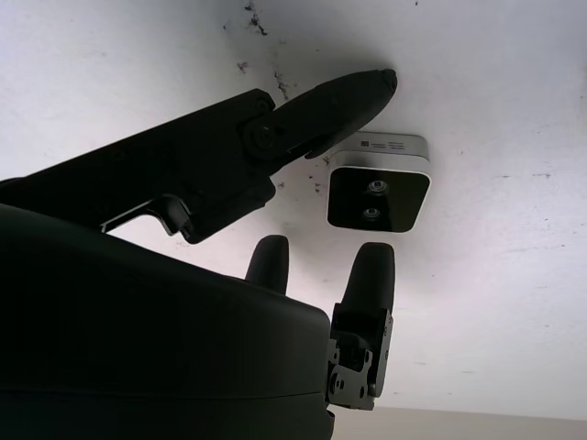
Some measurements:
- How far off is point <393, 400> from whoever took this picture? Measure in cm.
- Maybe 62.2 cm.
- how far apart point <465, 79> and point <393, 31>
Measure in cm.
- Close to 3.4 cm.
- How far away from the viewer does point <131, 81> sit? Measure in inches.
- Depth: 6.2 in.
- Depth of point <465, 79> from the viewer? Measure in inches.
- Its depth is about 5.3 in.
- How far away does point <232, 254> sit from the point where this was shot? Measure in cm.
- I'd say 26.3 cm.
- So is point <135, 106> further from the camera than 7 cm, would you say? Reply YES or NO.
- YES
